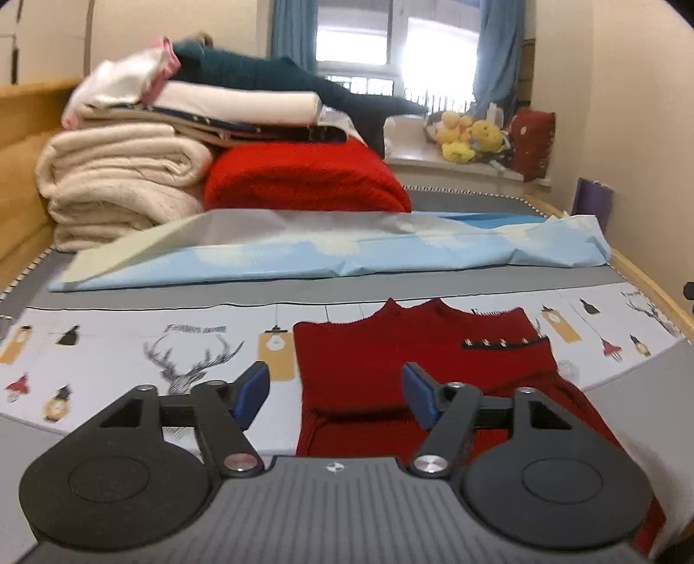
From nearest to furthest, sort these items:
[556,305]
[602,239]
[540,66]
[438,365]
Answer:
[438,365] < [556,305] < [602,239] < [540,66]

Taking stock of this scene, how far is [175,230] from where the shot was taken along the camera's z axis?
718 millimetres

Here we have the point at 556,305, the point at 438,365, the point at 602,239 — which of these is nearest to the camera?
the point at 438,365

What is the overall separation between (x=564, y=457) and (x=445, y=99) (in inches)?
95.17

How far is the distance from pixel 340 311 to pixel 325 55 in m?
1.958

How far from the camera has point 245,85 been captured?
82.7 centimetres

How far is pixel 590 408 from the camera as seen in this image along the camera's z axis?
1.268 ft

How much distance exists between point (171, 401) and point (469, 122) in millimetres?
1724

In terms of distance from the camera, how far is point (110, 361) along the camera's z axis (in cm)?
47.0

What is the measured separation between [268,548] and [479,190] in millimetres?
1625

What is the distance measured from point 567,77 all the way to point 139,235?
77.19 inches

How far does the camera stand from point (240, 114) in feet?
2.554

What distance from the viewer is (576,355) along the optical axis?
20.82 inches

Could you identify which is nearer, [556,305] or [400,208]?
[556,305]

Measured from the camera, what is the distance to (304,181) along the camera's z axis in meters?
0.788

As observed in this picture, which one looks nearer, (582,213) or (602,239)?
(602,239)

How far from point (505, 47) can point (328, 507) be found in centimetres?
237.8

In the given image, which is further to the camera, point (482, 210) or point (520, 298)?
point (482, 210)

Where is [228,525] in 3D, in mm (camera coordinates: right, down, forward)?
(-18, 39, 42)

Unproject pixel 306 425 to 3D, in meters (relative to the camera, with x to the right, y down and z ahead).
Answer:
(-0.042, 0.177, 0.402)

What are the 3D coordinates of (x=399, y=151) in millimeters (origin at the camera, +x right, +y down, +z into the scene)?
(290, -655, 1404)

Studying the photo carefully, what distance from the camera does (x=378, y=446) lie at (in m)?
0.382

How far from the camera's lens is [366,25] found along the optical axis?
1642 mm
